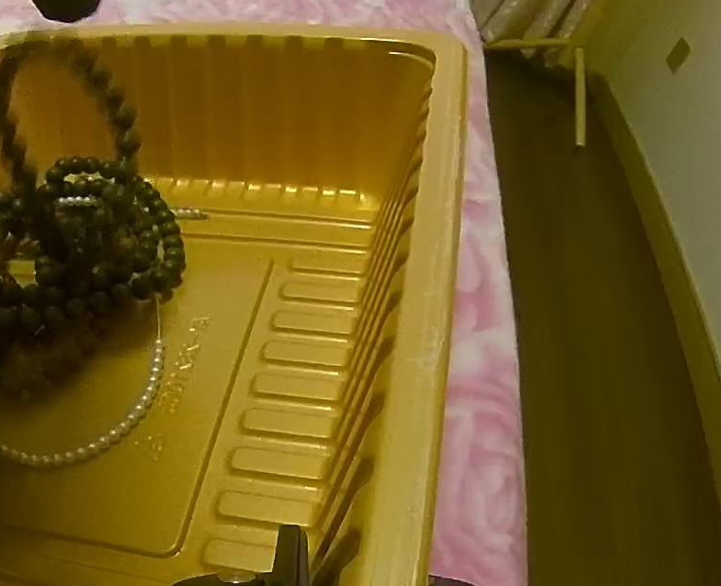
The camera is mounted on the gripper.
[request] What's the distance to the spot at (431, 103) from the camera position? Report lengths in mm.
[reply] 205 mm
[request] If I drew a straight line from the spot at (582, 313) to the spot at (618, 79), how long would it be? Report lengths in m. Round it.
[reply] 1.00 m
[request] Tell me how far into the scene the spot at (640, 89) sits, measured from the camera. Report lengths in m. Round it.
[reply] 1.86 m
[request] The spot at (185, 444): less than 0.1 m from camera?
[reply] No
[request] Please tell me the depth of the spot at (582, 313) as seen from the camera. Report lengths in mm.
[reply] 1380 mm
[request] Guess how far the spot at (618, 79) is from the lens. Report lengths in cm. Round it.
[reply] 200 cm
